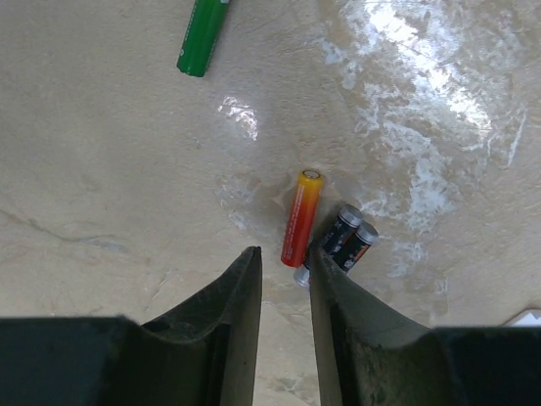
Quick one: depth of the spot at (500,54)? No need to be exact. -> Around 5 inches.
Camera distance of the spot at (344,48)? No need to be exact. -> The spot at (344,48) sits about 5 inches away.
Calculate the distance from the spot at (503,313) to the spot at (483,157). No need to be exact. -> 3 inches
